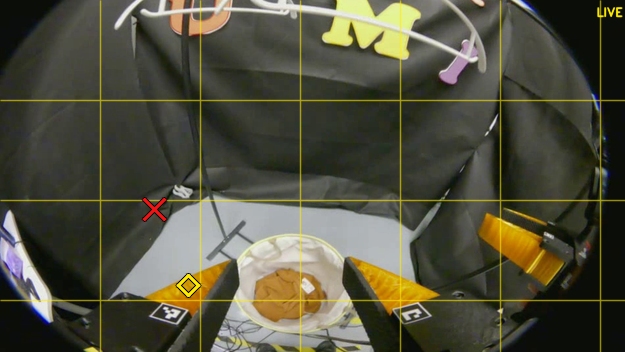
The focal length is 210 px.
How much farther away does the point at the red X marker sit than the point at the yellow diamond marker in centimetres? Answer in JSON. {"result_cm": 87.9}
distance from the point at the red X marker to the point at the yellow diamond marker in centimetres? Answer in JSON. {"result_cm": 122.1}
